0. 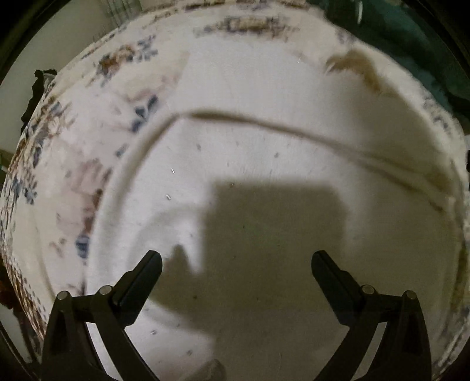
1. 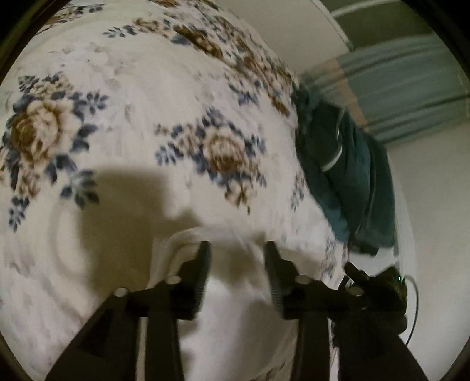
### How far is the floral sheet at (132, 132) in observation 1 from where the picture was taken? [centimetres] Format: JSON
{"result_cm": 19.6}

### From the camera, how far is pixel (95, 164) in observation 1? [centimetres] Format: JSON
{"result_cm": 15.6}

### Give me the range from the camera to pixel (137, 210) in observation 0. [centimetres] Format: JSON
{"result_cm": 13.8}

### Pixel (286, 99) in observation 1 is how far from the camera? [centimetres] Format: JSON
{"result_cm": 60.4}

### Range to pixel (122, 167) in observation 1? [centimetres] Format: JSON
{"result_cm": 18.2}

